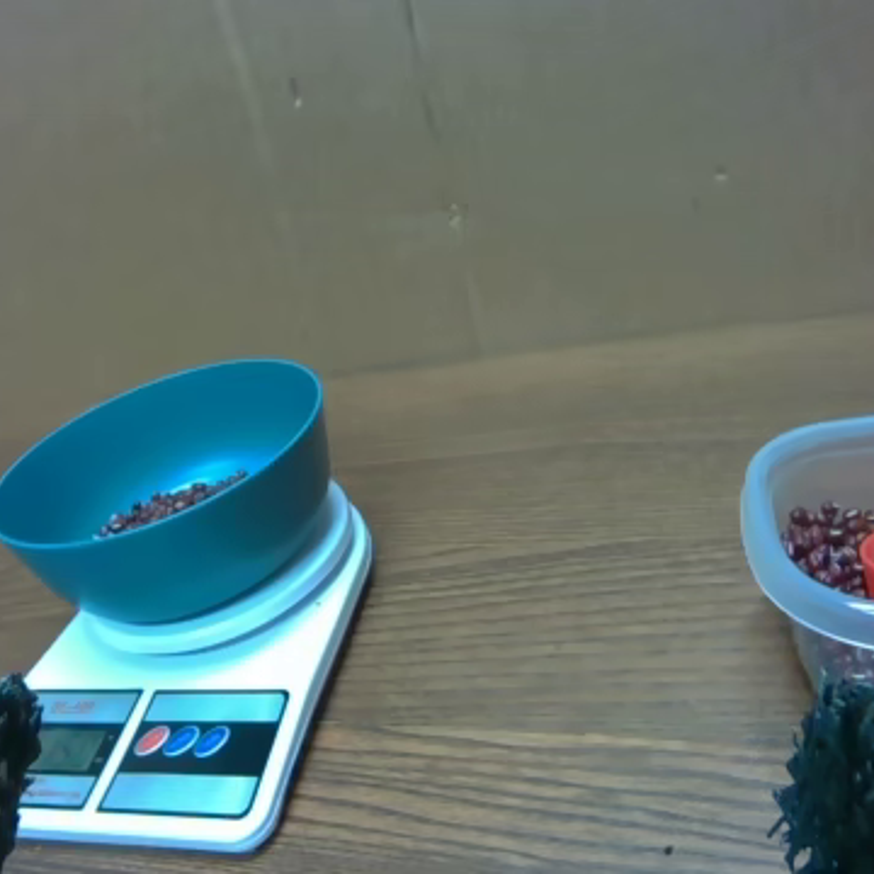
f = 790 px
To reach the display seen at (71, 744), the hand has to go left.
In the wrist view, the vertical jog that puts the tool tip in line with the display seen at (71, 744) is 191 mm down.
Between the white scale seen at (178, 702) and the blue bowl seen at (222, 421), the end effector is closest to the white scale.
